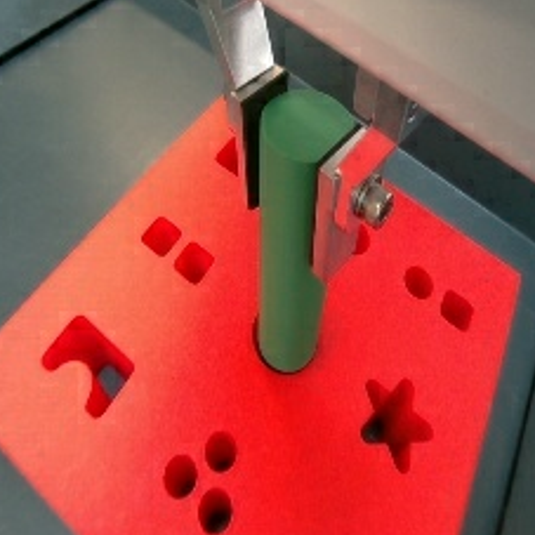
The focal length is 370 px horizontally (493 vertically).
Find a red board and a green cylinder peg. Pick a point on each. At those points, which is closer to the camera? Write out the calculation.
Red board: pixel (210, 470), depth: about 17.0 cm
Green cylinder peg: pixel (298, 130), depth: about 12.2 cm
Compare the depths: 12.2 < 17.0
Closer: green cylinder peg
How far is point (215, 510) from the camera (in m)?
0.181
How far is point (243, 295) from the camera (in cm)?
20.9
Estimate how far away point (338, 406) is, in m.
0.189
